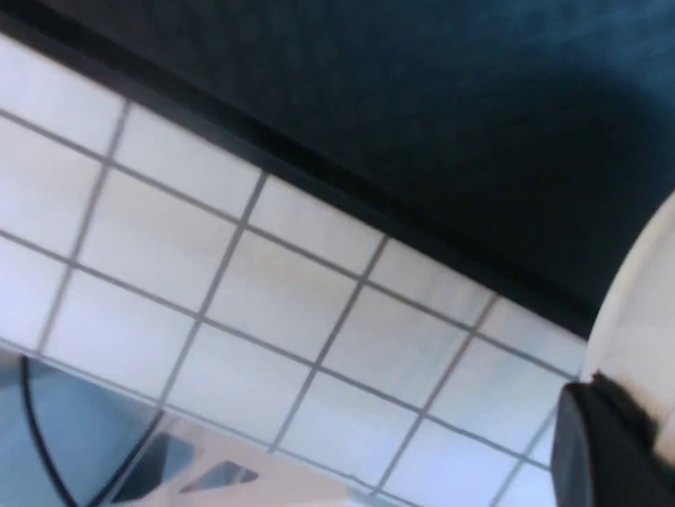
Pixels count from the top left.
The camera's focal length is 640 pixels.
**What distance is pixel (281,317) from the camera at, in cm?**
~24.5 centimeters

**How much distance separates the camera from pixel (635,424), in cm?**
~9.0 centimeters

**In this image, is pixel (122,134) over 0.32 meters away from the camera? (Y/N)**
N

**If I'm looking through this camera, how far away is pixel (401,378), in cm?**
~25.4 centimeters

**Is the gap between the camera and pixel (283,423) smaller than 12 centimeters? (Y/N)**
N

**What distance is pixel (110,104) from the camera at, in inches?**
~8.5 inches

